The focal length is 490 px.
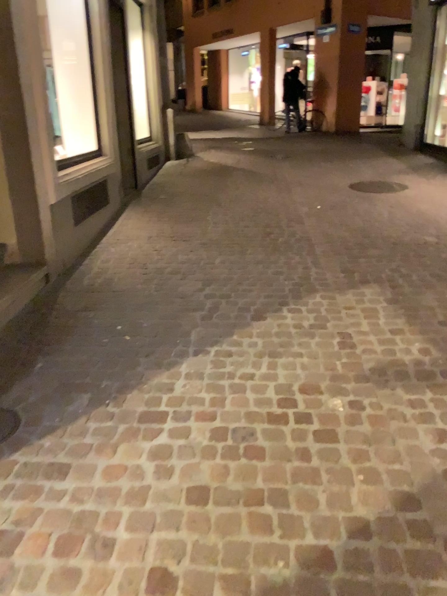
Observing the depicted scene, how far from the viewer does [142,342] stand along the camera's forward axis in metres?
2.74

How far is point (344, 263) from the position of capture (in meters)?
3.85

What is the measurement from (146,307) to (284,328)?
35.3 inches

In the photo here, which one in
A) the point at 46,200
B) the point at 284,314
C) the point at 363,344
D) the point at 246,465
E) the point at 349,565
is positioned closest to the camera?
the point at 349,565

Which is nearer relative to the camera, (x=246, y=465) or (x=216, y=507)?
(x=216, y=507)

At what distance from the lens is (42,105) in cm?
331

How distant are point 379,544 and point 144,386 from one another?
1.24 meters

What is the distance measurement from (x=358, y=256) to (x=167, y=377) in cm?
220

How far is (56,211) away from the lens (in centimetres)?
356

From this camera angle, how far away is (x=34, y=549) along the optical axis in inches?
60.7

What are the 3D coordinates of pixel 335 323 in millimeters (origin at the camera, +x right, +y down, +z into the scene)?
(669, 191, 2912)

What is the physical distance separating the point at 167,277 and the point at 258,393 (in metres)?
1.56

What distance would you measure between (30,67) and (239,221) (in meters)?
2.41

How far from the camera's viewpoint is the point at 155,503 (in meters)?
1.70

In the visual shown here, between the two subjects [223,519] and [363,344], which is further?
[363,344]

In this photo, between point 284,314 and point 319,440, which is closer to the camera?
point 319,440

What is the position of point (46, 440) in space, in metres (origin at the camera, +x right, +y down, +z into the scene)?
(-0.72, 0.61, 2.01)

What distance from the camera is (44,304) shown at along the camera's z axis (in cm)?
317

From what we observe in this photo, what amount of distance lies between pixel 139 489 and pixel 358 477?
0.79 metres

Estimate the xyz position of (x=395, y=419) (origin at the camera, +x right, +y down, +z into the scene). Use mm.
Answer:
(739, 544, 2094)

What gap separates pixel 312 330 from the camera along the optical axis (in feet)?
9.32

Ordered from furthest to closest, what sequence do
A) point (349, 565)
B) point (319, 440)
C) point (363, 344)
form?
point (363, 344) > point (319, 440) > point (349, 565)

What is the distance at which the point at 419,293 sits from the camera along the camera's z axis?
129 inches
